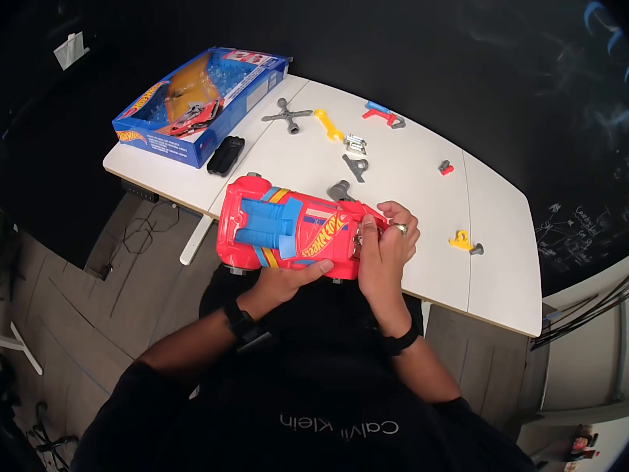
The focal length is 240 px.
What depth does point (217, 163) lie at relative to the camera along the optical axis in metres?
0.480

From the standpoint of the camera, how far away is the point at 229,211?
0.262 meters

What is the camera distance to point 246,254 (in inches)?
10.52

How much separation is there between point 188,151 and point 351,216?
366mm

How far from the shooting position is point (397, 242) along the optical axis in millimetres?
307

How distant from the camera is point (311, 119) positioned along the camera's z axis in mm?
611

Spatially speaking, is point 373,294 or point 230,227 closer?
point 230,227

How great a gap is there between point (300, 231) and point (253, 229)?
5.7 cm

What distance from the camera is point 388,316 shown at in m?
0.296

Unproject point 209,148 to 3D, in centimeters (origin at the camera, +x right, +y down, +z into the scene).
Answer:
(-23.5, -19.6, 48.0)

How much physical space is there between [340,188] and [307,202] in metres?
0.212

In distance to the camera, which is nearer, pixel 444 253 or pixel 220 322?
pixel 220 322

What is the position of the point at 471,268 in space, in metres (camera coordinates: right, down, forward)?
(0.384, 0.079, 0.499)

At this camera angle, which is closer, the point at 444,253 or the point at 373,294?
the point at 373,294

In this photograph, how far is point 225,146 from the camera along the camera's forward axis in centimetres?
49.8

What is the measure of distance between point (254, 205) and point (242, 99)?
39.3 centimetres

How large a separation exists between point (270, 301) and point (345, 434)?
0.201 m

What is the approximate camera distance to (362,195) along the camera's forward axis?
1.718 ft

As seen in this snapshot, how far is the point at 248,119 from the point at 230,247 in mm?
451

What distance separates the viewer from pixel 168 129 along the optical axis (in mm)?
409

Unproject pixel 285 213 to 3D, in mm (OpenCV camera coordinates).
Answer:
(-35, -27, 289)
